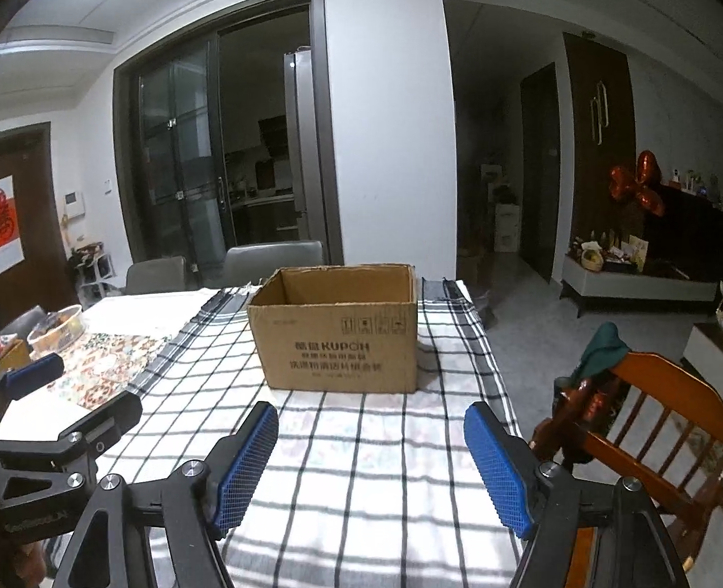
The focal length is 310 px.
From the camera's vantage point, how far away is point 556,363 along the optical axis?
59.49 inches

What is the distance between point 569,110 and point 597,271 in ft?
4.26

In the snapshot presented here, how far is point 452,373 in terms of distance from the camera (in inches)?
18.63

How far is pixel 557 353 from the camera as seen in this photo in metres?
1.60

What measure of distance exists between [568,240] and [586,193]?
422mm

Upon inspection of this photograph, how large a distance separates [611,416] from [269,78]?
4.14 m

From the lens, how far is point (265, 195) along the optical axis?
3.76 metres

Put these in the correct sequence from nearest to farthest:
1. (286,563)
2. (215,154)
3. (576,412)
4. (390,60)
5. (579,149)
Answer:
(286,563)
(576,412)
(390,60)
(215,154)
(579,149)

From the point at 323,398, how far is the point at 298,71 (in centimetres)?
176.1

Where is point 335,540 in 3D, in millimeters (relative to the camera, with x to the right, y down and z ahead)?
(-28, 242, 239)

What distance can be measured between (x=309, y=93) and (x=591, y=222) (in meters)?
2.23

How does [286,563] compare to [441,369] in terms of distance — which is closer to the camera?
[286,563]

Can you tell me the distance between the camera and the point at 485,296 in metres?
1.88

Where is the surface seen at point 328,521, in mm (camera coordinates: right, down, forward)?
(-37, 233, 261)

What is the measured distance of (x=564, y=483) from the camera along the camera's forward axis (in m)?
0.07

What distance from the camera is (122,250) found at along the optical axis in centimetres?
179.8

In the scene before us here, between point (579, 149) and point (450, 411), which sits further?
point (579, 149)

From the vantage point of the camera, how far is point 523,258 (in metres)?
3.21

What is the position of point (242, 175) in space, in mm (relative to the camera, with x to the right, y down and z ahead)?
(-1524, -1551, 3642)

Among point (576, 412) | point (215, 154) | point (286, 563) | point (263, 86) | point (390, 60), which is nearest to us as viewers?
point (286, 563)

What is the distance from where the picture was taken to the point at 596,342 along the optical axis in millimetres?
413

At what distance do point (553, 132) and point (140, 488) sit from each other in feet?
10.24

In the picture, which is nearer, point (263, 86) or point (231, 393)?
point (231, 393)
